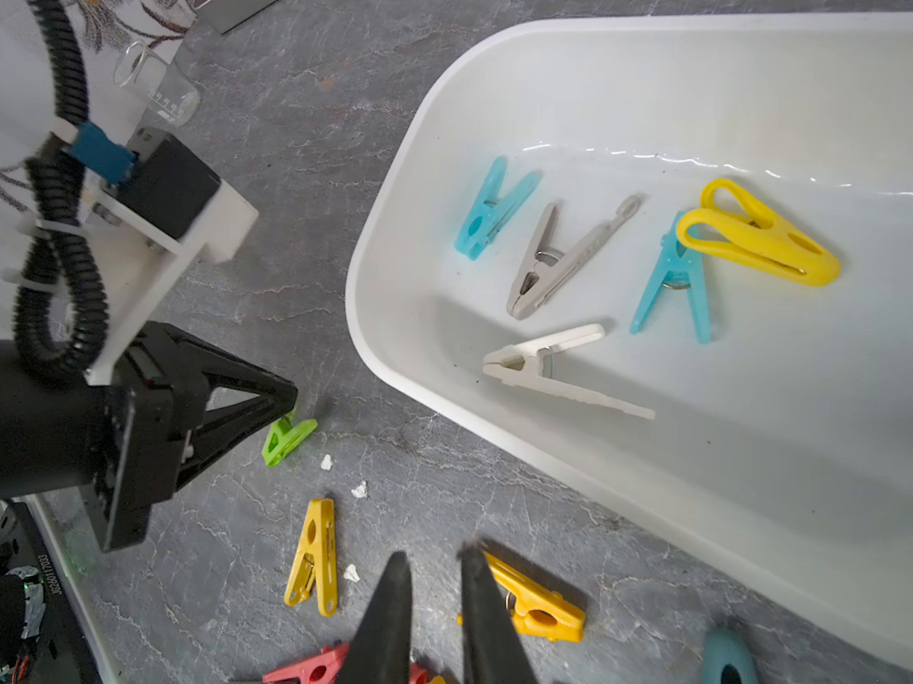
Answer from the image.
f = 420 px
Question: If I widen the canvas only on the side opposite where the yellow clothespin near (765, 242) lies relative to the gripper, do I extend the right or left edge?
Options: left | right
Answer: left

Question: If the teal clothespin near (494, 209) were shoved straight away from the green clothespin near (285, 435), which way would it slide in the camera's view, left or right?
Options: right | left
Answer: right

Question: If this photo were mirrored horizontally, which would appear on the right, the teal clothespin near (494, 209) or the yellow clothespin near (765, 242)?
Options: the yellow clothespin | the teal clothespin
Answer: the teal clothespin

Question: Looking at this photo's reflection in a mirror, which side of the picture is the green clothespin near (285, 435) on, right or left?
Options: left | right
Answer: right

